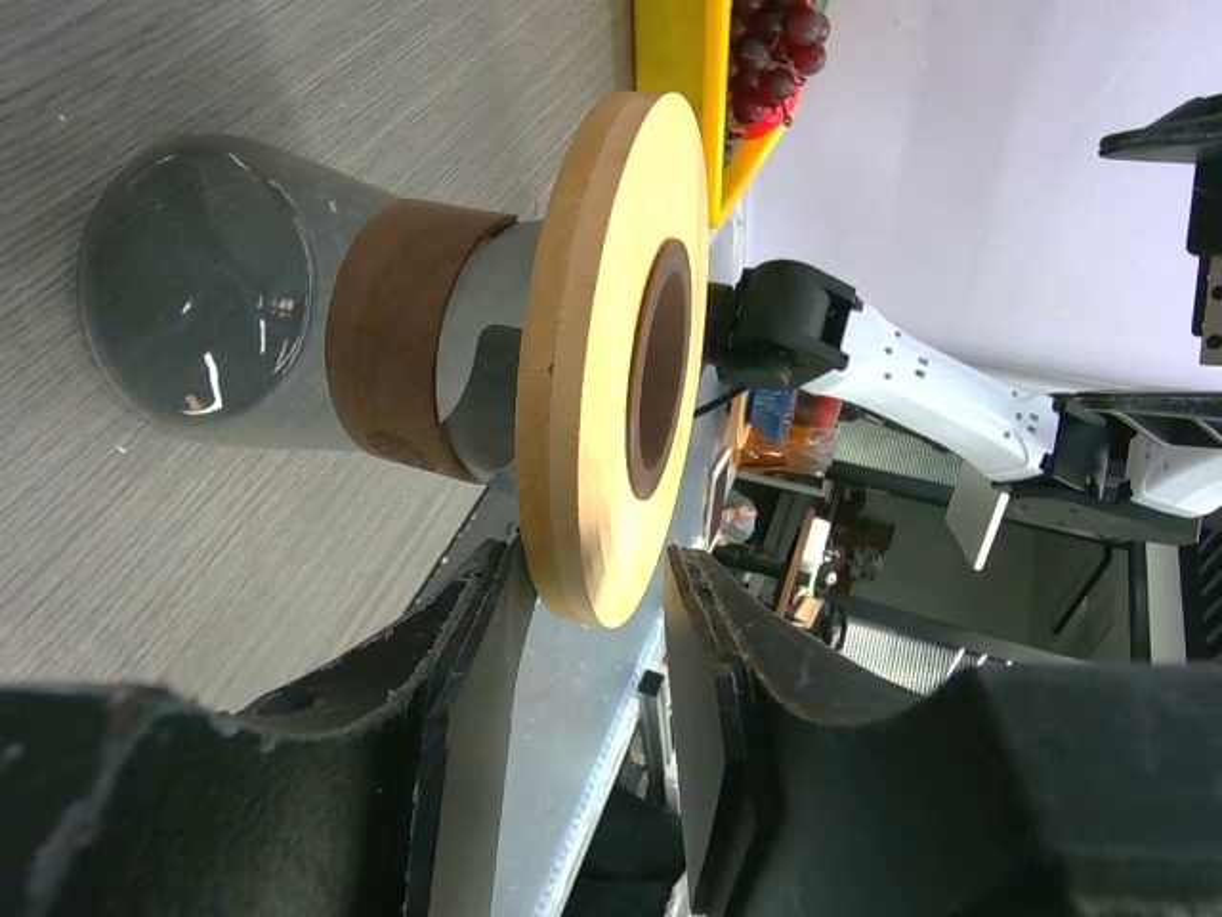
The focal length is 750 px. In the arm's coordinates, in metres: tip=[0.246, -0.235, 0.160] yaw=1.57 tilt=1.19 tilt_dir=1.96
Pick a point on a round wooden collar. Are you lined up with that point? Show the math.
Round wooden collar: pixel (608, 371)
Where the gripper would land, going straight down: (595, 554)
Gap right in the image ≈ 0.003 m
Gap up in the image ≈ 0.038 m
Image right, in the arm's axes = (cos(yaw), sin(yaw)) = (cos(1.57), sin(1.57)) = (0.001, 1.000)
Image up, in the arm's axes = (-sin(yaw), cos(yaw)) = (-1.000, 0.001)
Move = gap right × image right + gap up × image up = 0.003 × (0.001, 1.000) + 0.038 × (-1.000, 0.001) = (-0.038, 0.003) m
Target = tip + move = (0.246, -0.235) + (-0.038, 0.003) = (0.208, -0.232) m
Distance to move = √((-0.038)² + 0.003²) = 0.038 m
Lined up (within 0.02 m)? 0.038 ≥ 0.02, so no
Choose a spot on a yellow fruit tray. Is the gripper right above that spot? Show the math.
Yellow fruit tray: pixel (680, 33)
Where the gripper would land, going straight down: (595, 554)
Gap right in the image ≈ 0.375 m
Gap up in the image ≈ 0.094 m
Image right, in the arm's axes = (cos(yaw), sin(yaw)) = (cos(1.57), sin(1.57)) = (0.001, 1.000)
Image up, in the arm's axes = (-sin(yaw), cos(yaw)) = (-1.000, 0.001)
Move = gap right × image right + gap up × image up = 0.375 × (0.001, 1.000) + 0.094 × (-1.000, 0.001) = (-0.094, 0.375) m
Target = tip + move = (0.246, -0.235) + (-0.094, 0.375) = (0.152, 0.140) m
Distance to move = √((-0.094)² + 0.375²) = 0.387 m
Lined up (within 0.02 m)? 0.387 ≥ 0.02, so no
